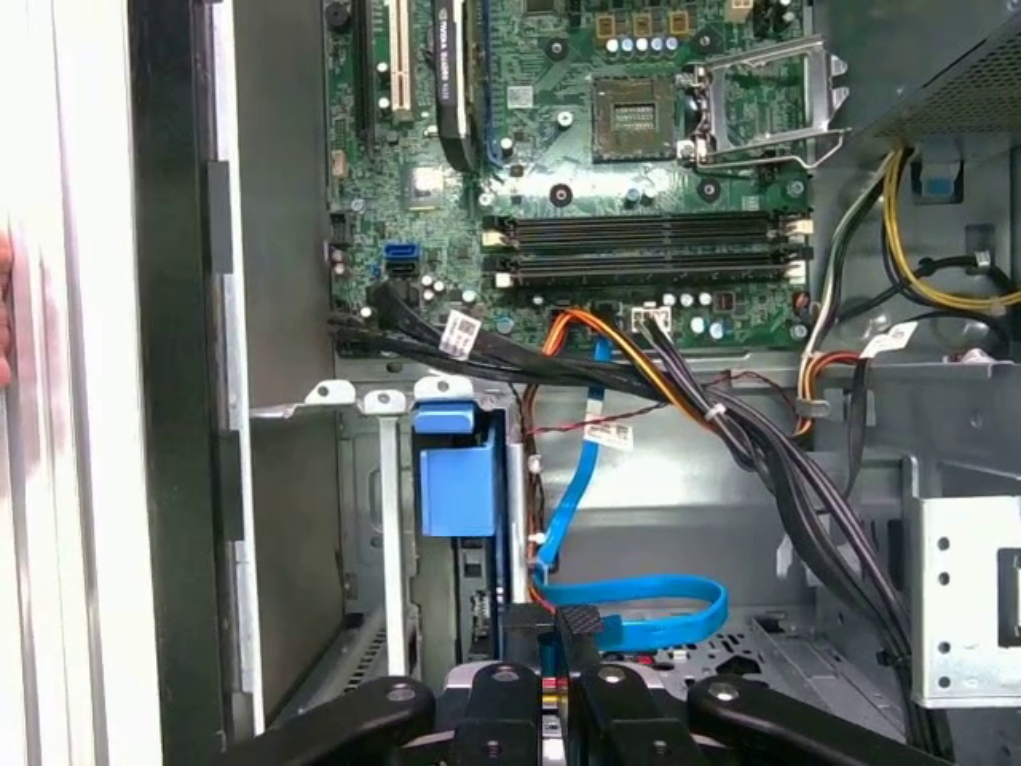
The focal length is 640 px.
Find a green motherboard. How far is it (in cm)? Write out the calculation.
Pixel: (522, 192)
Endpoints: (331, 174), (806, 174)
Size in the image = 806 - 331 = 475 px
True size ≈ 24.3 cm
Distance from the camera = focal length × true size / size in the image = 640 × 24.3 / 475 = 32.7 cm
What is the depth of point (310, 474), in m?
0.297
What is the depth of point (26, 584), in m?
0.362
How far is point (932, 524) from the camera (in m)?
0.178
